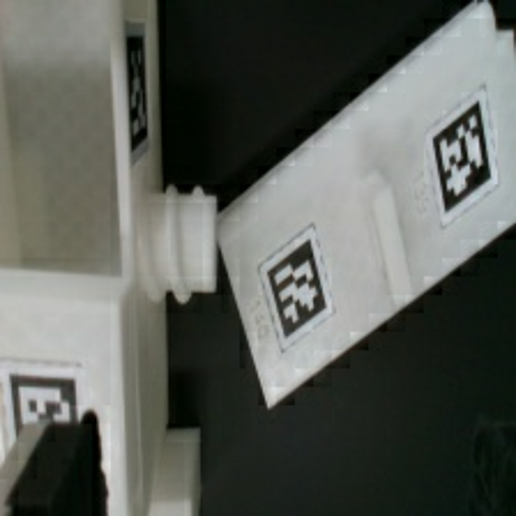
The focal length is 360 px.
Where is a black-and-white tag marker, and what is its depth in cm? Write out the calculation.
Location: (461, 146)
Edge pixels: (431, 161), (494, 152)
Size in the image = sqrt((494 - 431)^2 + (161 - 152)^2) = 64 px
Real size ≈ 2.7 cm
Depth = focal length * real size / size in the image = 360 * 2.7 / 64 = 15.2 cm
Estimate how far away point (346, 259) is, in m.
0.157
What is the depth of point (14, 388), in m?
0.111
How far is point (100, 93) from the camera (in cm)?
15.1
